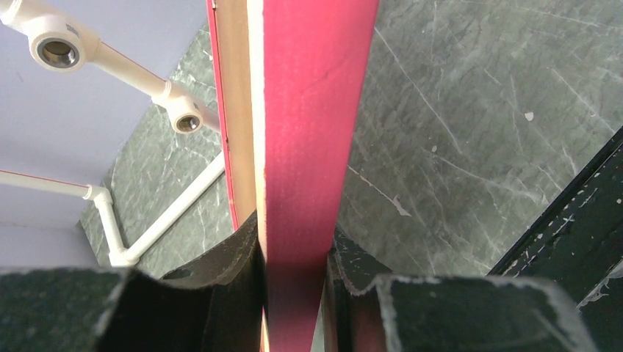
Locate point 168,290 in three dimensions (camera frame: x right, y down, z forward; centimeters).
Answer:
(-1.9, 1.5, 4.2)

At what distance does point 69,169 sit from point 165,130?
0.775ft

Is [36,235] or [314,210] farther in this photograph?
[36,235]

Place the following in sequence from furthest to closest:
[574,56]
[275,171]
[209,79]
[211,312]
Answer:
[209,79]
[574,56]
[275,171]
[211,312]

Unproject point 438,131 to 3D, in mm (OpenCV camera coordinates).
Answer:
(162, -59, 399)

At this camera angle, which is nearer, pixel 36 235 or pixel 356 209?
pixel 356 209

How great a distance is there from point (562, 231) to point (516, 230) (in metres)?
0.040

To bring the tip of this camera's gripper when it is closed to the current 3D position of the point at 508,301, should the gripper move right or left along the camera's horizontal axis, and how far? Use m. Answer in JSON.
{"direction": "right", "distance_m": 0.026}

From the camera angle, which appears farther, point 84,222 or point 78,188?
point 84,222

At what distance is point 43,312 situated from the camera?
3.1cm

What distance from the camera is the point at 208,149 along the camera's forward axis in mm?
593

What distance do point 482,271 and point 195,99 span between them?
0.399 metres

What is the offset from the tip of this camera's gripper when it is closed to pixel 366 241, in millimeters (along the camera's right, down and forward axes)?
(79, 66, 264)

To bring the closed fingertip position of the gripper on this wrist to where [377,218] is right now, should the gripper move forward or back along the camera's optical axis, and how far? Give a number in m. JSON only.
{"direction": "forward", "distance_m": 0.264}

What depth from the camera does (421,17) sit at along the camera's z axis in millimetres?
444

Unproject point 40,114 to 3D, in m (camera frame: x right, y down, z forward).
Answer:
(-0.514, -0.122, 0.595)

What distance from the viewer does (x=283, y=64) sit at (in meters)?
0.061

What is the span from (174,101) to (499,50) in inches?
15.90

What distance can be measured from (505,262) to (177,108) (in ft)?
1.354

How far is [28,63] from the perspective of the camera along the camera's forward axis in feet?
1.780

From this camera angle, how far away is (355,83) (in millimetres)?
67

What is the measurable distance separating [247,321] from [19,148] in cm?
76.2

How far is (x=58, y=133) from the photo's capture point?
63.4 centimetres

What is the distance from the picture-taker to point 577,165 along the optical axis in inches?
12.79

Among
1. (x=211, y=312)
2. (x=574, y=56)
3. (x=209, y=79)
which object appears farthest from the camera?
(x=209, y=79)

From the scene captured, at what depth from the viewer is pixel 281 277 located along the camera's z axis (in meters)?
0.102

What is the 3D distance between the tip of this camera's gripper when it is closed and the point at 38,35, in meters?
0.274
